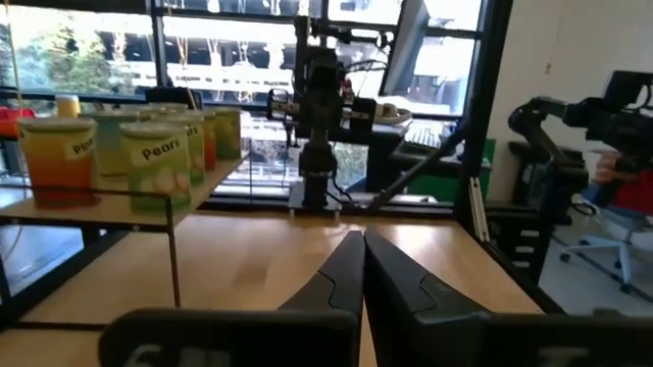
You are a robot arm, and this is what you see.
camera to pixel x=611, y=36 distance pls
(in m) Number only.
2.758

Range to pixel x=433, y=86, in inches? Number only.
126.3

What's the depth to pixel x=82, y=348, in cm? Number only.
37.3

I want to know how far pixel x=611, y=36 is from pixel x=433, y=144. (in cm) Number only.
263.8

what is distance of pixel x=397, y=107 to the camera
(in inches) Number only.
61.5

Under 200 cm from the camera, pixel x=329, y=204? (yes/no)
yes

